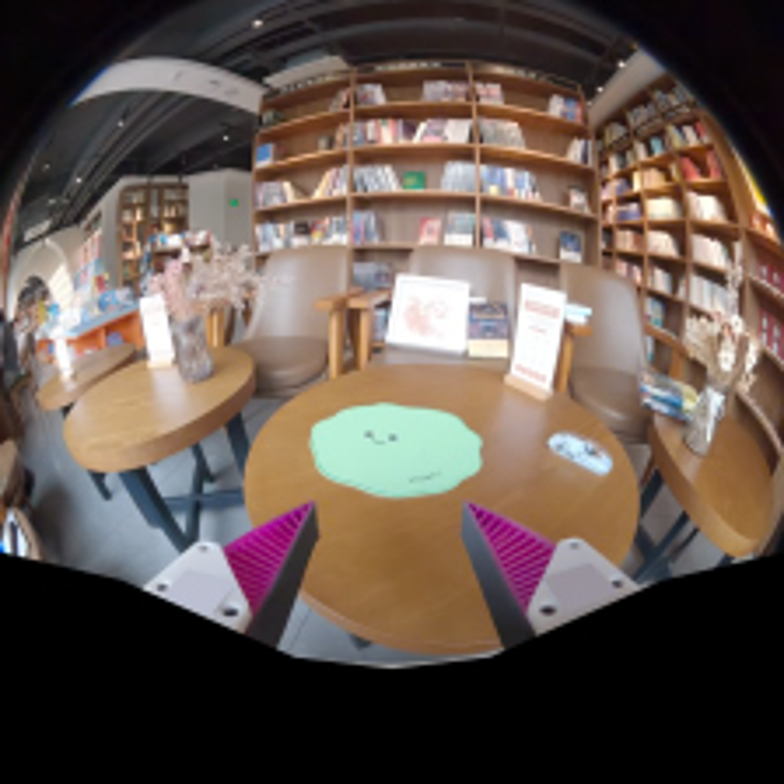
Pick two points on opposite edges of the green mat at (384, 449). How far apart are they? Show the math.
Actual size: about 24.2 cm
Opposite edges: (313, 449), (481, 449)
Apparent size = 481 - 313 = 168 px
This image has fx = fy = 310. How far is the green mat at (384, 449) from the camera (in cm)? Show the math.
Distance from the camera = focal length * actual size / apparent size = 310 * 24.2 / 168 = 44.7 cm
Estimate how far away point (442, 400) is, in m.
0.56
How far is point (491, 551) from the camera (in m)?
0.10
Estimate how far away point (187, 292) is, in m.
0.51
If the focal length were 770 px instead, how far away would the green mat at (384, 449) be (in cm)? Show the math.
Distance from the camera = focal length * actual size / apparent size = 770 * 24.2 / 168 = 110.9 cm
